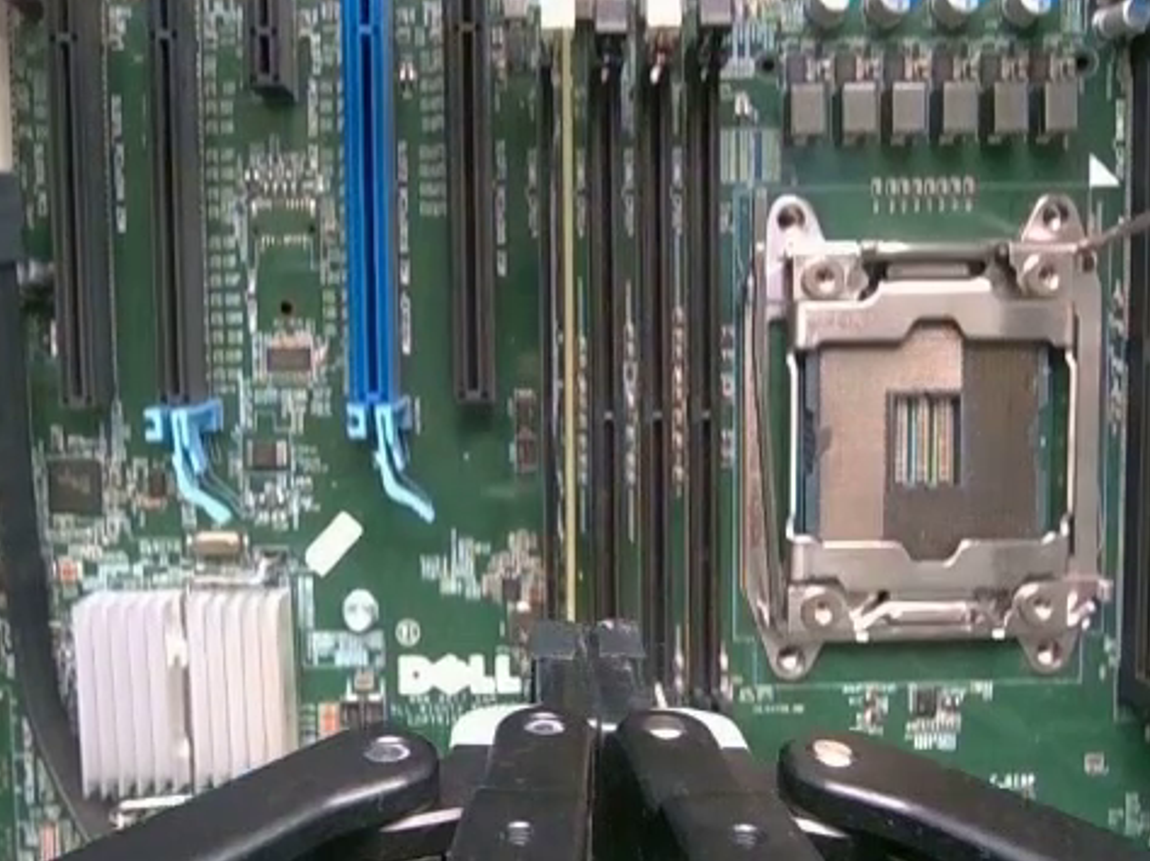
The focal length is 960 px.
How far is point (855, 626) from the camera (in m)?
0.201
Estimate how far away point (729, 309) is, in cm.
20.3
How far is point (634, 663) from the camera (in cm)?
14.1
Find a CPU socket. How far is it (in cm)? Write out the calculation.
Location: (920, 425)
Endpoints: (917, 244), (928, 640)
Size in pixels = sqrt((928 - 917)**2 + (640 - 244)**2) = 396 px
Real size ~ 8.3 cm
Depth = focal length * real size / size in pixels = 960 * 8.3 / 396 = 20.1 cm
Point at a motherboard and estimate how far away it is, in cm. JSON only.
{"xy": [571, 178], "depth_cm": 19.3}
